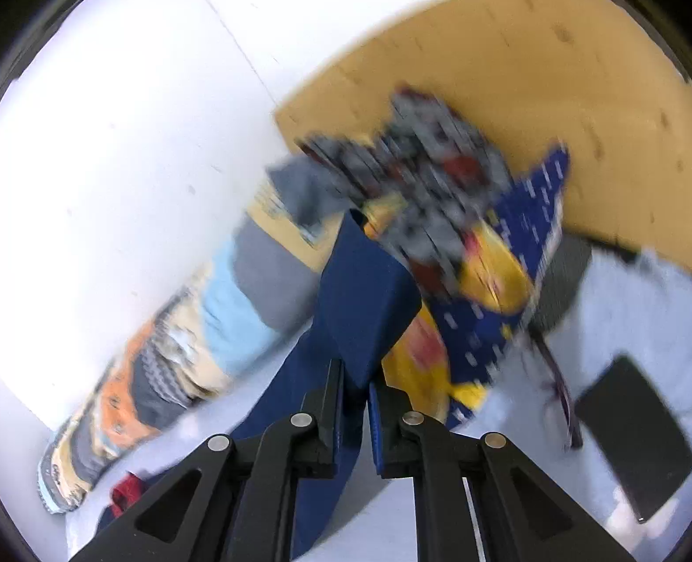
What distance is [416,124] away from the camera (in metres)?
0.300

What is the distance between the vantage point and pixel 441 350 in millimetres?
235

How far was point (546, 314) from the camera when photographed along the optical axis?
0.216 metres

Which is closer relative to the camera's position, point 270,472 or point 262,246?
point 270,472

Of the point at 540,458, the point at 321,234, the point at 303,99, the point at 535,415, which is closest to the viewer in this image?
the point at 540,458

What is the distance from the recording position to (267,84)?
0.743 metres

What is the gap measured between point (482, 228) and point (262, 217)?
1.085 feet

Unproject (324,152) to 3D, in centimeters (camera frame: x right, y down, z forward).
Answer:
(-3.0, -17.9, 34.4)

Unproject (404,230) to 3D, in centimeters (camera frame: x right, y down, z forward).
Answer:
(6.3, -5.5, 28.6)

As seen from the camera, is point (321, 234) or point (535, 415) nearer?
point (535, 415)

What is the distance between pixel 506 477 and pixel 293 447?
56 mm

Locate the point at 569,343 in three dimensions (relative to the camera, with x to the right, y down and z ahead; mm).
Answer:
(219, 58, 191)

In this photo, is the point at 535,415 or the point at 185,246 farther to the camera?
the point at 185,246

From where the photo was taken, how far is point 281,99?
0.769m

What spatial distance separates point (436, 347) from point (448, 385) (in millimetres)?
39

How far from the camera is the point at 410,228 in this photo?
0.283 m

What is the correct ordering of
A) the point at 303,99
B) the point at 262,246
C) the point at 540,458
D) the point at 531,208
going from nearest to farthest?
1. the point at 540,458
2. the point at 531,208
3. the point at 262,246
4. the point at 303,99

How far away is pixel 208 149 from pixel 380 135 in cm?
69.7

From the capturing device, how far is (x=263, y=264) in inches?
15.97

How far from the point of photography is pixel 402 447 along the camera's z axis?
0.211 ft

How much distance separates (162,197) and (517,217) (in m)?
0.954

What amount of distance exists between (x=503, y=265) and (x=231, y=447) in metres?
0.253

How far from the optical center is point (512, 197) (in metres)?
0.249
